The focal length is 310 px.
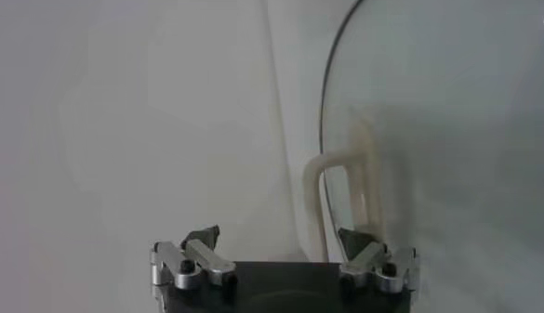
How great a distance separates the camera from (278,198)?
1.780 feet

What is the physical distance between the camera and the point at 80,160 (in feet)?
1.54

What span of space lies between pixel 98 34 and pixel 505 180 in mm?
503

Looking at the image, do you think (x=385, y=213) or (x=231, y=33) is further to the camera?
(x=231, y=33)

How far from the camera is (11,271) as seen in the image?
0.48m

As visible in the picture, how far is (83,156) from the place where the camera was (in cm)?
46.8

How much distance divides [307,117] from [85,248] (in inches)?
16.67

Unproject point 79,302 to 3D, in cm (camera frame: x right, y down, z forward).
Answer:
(-33.1, 25.1, 51.5)

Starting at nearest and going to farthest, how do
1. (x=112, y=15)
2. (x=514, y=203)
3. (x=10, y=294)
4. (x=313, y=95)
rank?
(x=514, y=203) < (x=313, y=95) < (x=112, y=15) < (x=10, y=294)

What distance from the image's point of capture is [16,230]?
47.1cm

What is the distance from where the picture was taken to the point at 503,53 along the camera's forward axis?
121 millimetres

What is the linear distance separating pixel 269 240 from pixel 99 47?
1.356 ft

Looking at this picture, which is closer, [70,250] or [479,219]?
[479,219]

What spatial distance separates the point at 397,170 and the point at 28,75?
505 millimetres

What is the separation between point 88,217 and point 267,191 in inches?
11.64

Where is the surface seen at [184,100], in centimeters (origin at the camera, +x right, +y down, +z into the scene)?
(-13.8, -8.8, 48.0)

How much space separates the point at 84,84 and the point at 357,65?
1.338ft

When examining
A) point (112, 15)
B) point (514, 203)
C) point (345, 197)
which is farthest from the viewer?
point (112, 15)

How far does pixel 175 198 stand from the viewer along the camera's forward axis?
50.9cm

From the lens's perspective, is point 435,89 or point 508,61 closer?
point 508,61

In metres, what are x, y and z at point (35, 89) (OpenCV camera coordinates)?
(-0.343, -0.097, 0.437)

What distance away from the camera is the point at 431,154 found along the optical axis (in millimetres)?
171

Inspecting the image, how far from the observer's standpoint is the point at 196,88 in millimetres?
480
